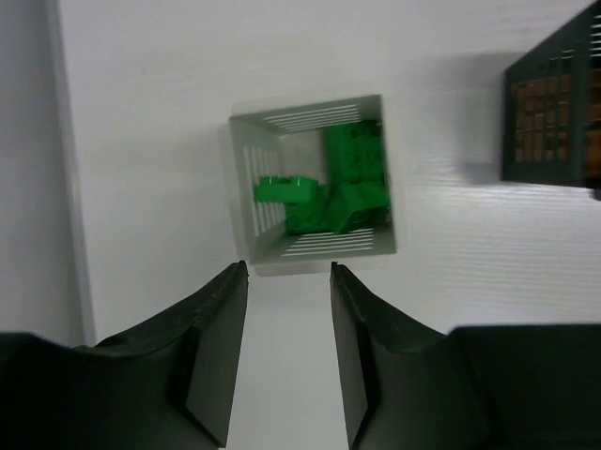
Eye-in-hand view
Should a rope on the black bin at (554,112) be pulled leftwards to centre it in the frame?
1: no 2: yes
Answer: 2
If this image were split down the middle into two tiles, which tile would hold the black bin at (554,112), left or right?
1: left 2: right
Answer: 2
